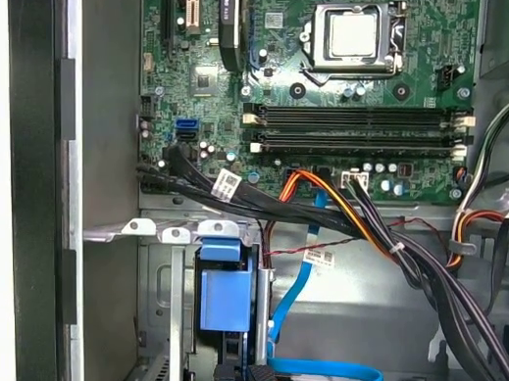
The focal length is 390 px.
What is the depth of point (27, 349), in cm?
16.1
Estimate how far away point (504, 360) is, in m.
0.20
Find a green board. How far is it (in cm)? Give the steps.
Pixel: (441, 23)
Edges: (141, 91), (470, 98)
Size in the image = sqrt((470 - 141)^2 + (98 - 91)^2) = 329 px
True size: about 24.7 cm
Distance from the camera = focal length * true size / size in the image = 390 * 24.7 / 329 = 29.3 cm
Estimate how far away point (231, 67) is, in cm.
26.3
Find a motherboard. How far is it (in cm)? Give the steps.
Pixel: (346, 86)
Edges: (141, 88), (471, 98)
Size in the image = sqrt((471 - 141)^2 + (98 - 88)^2) = 330 px
True size: about 24.7 cm
Distance from the camera = focal length * true size / size in the image = 390 * 24.7 / 330 = 29.2 cm
